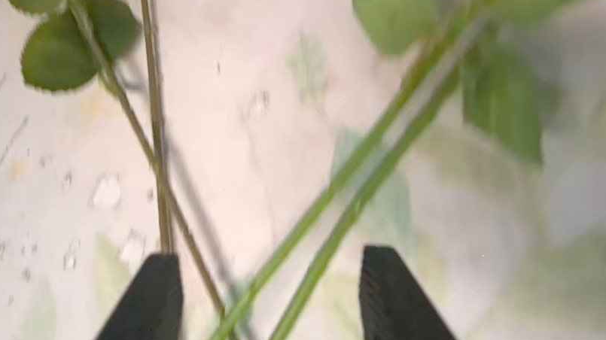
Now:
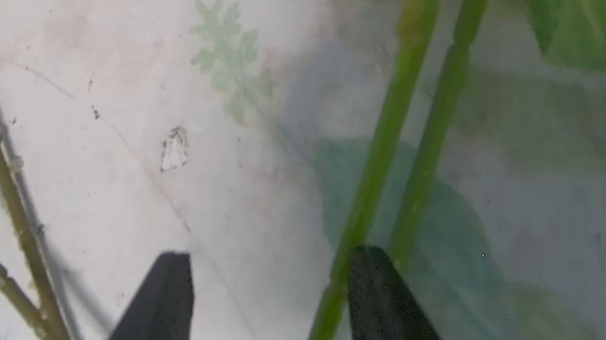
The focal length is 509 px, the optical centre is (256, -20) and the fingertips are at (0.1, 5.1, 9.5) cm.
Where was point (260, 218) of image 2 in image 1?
[296, 155]
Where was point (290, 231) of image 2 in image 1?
[310, 167]
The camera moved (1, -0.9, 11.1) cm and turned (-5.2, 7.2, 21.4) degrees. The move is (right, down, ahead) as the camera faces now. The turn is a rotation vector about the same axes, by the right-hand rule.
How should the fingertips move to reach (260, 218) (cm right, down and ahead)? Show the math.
In image 1: (296, 155)
Lens distortion: small
With the camera's turn undone = (296, 155) rotated by (5.2, -7.2, -21.4) degrees = (284, 90)
Parallax in y = 90 - 218 = -128 px
Pixels from centre = 90 - (-20) = 110 px
Depth = (focal length × move down - pixels from centre × move ahead) / parallax = (509 × (-0.9) - 110 × 11.1) / (-128) = (-458.1 - 1221) / (-128) = -1679.1 / (-128) = 13.1 cm
Right of the camera ≈ 0.1 cm
Down from the camera ≈ 5.7 cm
Offset = (right, down, depth) - fingertips = (0.1, 5.7, 13.1) - (0.1, 5.1, 9.5) = (0.0, 0.6, 3.6) cm
Would closing now pinch that exact spot? no
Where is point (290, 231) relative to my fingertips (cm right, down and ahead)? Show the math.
In image 1: (310, 167)
Lens distortion: small
With the camera's turn undone = (310, 167) rotated by (5.2, -7.2, -21.4) degrees = (300, 96)
Parallax in y = 96 - 231 = -135 px
Pixels from centre = 96 - (-20) = 116 px
Depth = (focal length × move down - pixels from centre × move ahead) / parallax = (509 × (-0.9) - 116 × 11.1) / (-135) = (-458.1 - 1287.6) / (-135) = -1745.7 / (-135) = 12.9 cm
Right of the camera ≈ 0.9 cm
Down from the camera ≈ 6.0 cm
Offset = (right, down, depth) - fingertips = (0.9, 6.0, 12.9) - (0.1, 5.1, 9.5) = (0.8, 0.9, 3.4) cm
Would closing now pinch that exact spot? no
